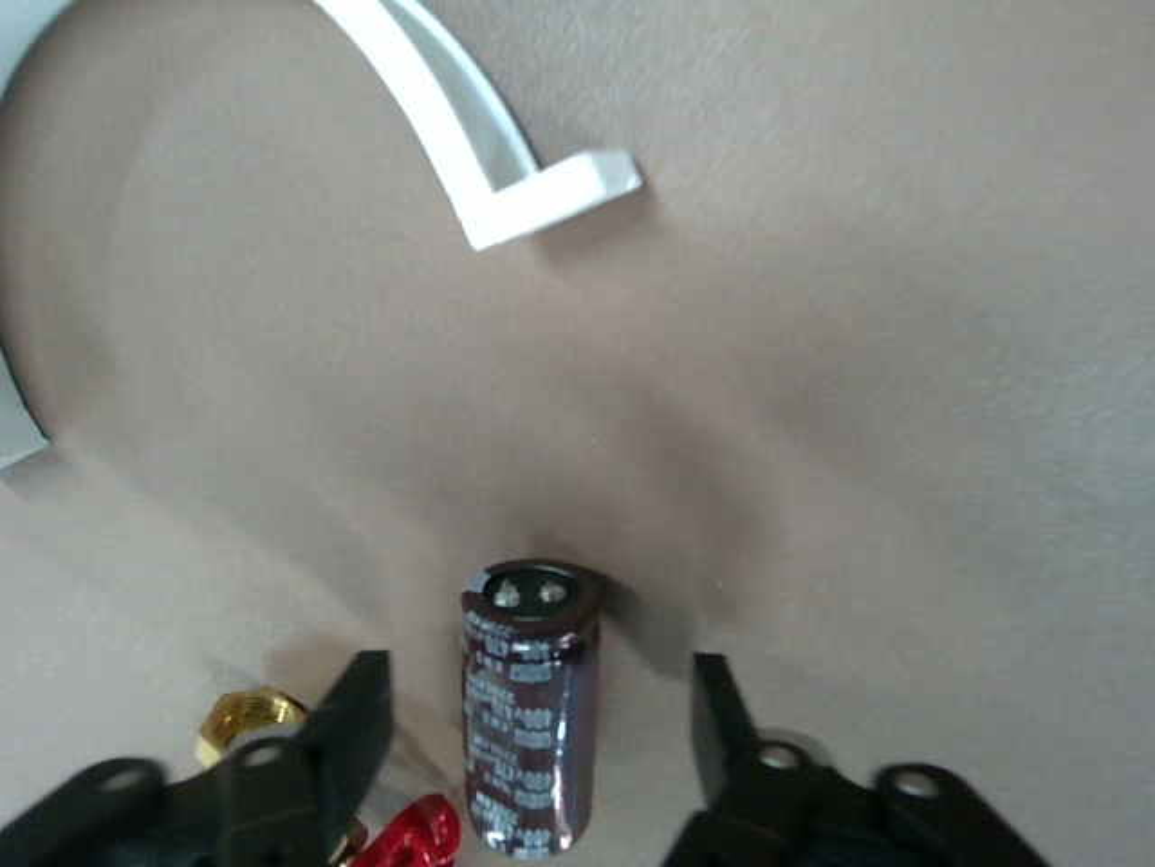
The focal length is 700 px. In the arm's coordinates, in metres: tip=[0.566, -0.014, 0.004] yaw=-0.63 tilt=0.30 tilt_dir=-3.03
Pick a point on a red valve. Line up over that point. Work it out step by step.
Red valve: at (423, 839)
Where the gripper would land: (539, 705)
Gap right in the image ≈ -0.027 m
Gap up in the image ≈ -0.034 m
Image right, in the arm's axes = (cos(yaw), sin(yaw)) = (cos(-0.63), sin(-0.63)) = (0.808, -0.589)
Image up, in the arm's axes = (-sin(yaw), cos(yaw)) = (0.589, 0.808)
Move = gap right × image right + gap up × image up = -0.027 × (0.808, -0.589) + (-0.034) × (0.589, 0.808) = (-0.042, -0.012) m
Target = tip + move = (0.566, -0.014) + (-0.042, -0.012) = (0.524, -0.026) m
Length of the move = √((-0.042)² + (-0.012)²) = 0.044 m
Lined up before the move (within 0.02 m)? 0.044 ≥ 0.02, so no
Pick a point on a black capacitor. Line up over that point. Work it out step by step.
Black capacitor: at (531, 609)
Where the gripper would land: (539, 705)
Gap right in the image ≈ 0.003 m
Gap up in the image ≈ 0.032 m
Image right, in the arm's axes = (cos(yaw), sin(yaw)) = (cos(-0.63), sin(-0.63)) = (0.808, -0.589)
Image up, in the arm's axes = (-sin(yaw), cos(yaw)) = (0.589, 0.808)
Move = gap right × image right + gap up × image up = 0.003 × (0.808, -0.589) + 0.032 × (0.589, 0.808) = (0.021, 0.024) m
Target = tip + move = (0.566, -0.014) + (0.021, 0.024) = (0.587, 0.010) m
Length of the move = √(0.021² + 0.024²) = 0.032 m
Lined up before the move (within 0.02 m)? 0.032 ≥ 0.02, so no
